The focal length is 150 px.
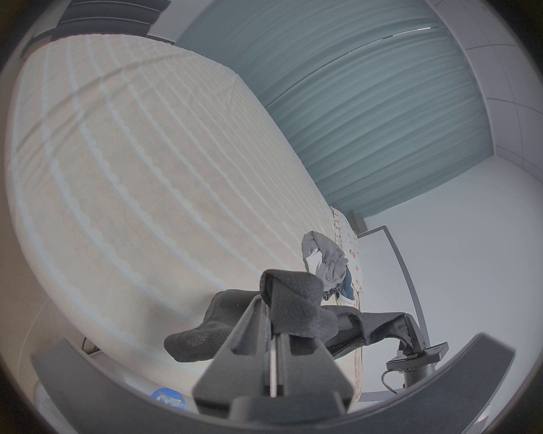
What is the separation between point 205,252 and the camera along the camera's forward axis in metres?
0.258

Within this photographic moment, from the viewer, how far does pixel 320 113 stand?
4.109 feet

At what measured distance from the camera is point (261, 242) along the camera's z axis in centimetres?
40.0

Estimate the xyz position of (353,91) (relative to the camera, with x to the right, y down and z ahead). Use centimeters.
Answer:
(76.9, -118.2, 104.3)

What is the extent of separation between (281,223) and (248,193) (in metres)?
0.165

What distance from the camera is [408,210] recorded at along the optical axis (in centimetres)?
129.4

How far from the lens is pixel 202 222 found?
0.280 m

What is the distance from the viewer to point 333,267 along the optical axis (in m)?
0.560

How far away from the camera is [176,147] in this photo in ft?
0.932

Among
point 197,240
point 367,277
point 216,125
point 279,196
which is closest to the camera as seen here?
point 197,240

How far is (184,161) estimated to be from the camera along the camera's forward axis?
0.958 ft

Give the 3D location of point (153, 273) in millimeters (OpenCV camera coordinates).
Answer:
(-169, 81, 174)

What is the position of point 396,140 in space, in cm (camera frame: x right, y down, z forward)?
(126.2, -78.5, 114.5)

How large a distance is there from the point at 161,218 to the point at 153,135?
192mm

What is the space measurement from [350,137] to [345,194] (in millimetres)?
641

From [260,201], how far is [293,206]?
24.5cm

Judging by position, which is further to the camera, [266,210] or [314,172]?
[314,172]

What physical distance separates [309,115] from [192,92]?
1.244 metres

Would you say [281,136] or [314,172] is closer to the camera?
[281,136]

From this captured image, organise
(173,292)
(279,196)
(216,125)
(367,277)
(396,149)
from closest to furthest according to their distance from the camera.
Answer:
(173,292)
(216,125)
(279,196)
(367,277)
(396,149)

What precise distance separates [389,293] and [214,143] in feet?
4.422

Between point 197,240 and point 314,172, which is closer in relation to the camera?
point 197,240

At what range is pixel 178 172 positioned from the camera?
0.271 m
